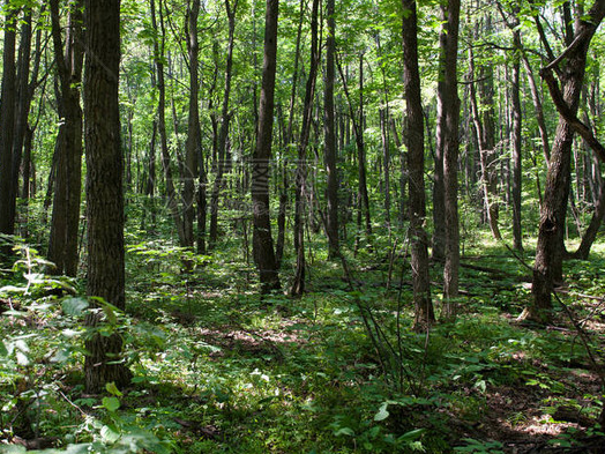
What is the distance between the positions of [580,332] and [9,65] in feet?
38.3

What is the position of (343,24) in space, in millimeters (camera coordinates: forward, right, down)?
(15998, 1286, -6600)

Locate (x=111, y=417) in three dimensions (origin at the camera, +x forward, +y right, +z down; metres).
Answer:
(2.71, -1.07, 1.06)

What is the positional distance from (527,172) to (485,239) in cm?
742

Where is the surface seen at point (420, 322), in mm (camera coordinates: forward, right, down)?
(6852, 1485, 1225)

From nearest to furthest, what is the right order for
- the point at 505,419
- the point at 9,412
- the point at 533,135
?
the point at 9,412 → the point at 505,419 → the point at 533,135

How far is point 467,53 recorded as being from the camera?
15.2 m

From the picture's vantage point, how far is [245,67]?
1856 centimetres

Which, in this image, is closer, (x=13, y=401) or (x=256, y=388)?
(x=13, y=401)

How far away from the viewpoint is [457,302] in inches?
314

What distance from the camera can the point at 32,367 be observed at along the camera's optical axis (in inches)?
98.2

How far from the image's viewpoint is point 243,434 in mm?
3952

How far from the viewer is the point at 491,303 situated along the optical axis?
30.6 feet

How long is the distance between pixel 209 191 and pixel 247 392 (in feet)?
44.8

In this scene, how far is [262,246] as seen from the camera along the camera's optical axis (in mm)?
9236

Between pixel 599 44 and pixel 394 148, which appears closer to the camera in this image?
pixel 599 44

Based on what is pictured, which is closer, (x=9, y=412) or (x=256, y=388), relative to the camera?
(x=9, y=412)

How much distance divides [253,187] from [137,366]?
738cm

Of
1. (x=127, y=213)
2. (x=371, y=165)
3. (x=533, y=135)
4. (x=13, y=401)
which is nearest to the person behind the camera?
(x=13, y=401)

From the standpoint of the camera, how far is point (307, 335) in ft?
21.2

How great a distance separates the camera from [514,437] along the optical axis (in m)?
4.29

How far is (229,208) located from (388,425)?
13.9 meters

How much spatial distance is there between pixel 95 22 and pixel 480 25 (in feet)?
65.8
